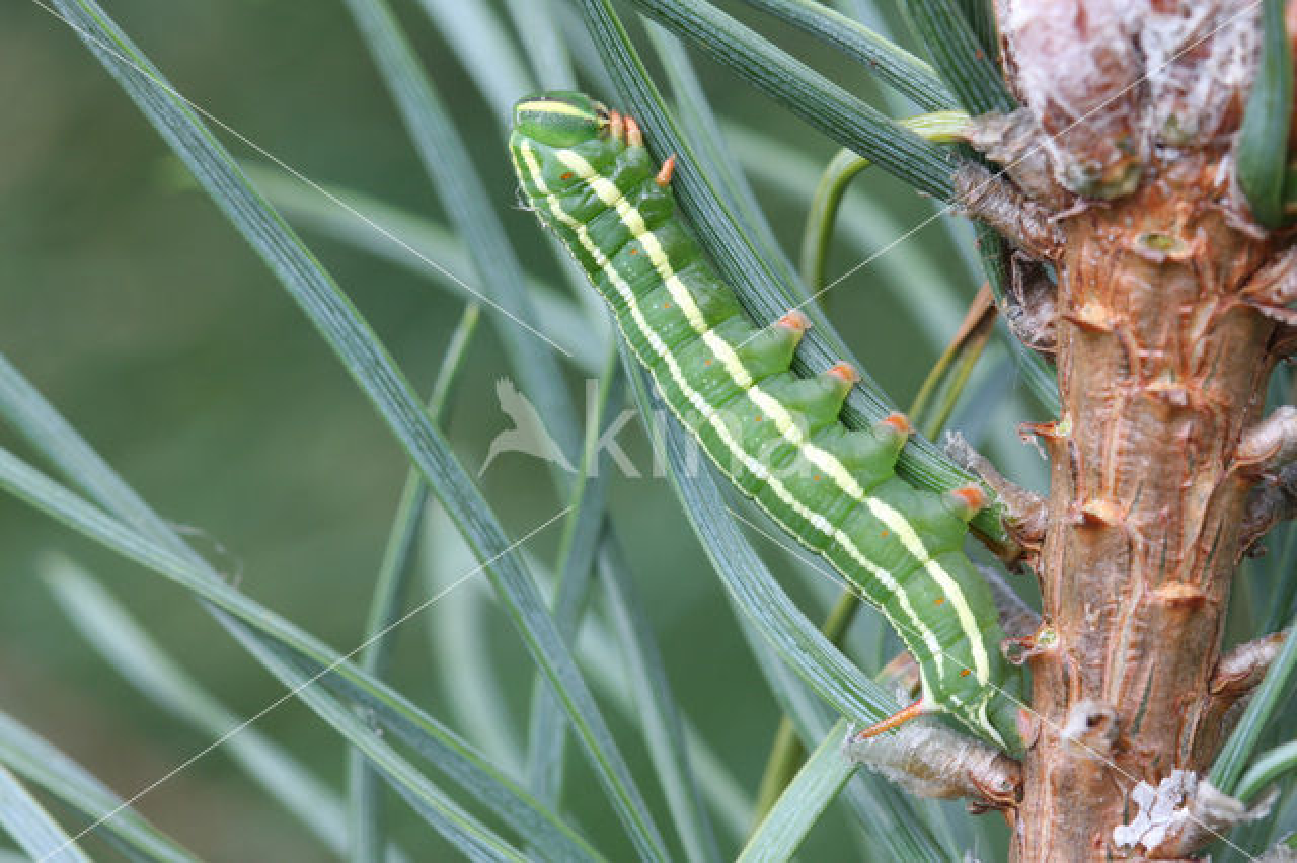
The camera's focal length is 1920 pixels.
1. What is the depth value of the spot at pixel (1249, 436)?
(A) 59 mm
(B) 113 mm
(C) 214 mm
A
2. Which one is more distant from the lens: the caterpillar body segment or the spot at pixel (1180, 229)?
(A) the spot at pixel (1180, 229)
(B) the caterpillar body segment
B
3. What distance separates the spot at pixel (1180, 229) from the caterpillar body segment at (771, 404)? A rough figure will do.
26 mm
4. Need depth of the spot at pixel (1131, 100) from the camera.
(A) 108 mm
(B) 15 mm
(C) 29 mm
(D) 56 mm
D
5. Q: distance between the spot at pixel (1107, 683) and the spot at pixel (1131, 100)? A rough figure will do.
18 mm
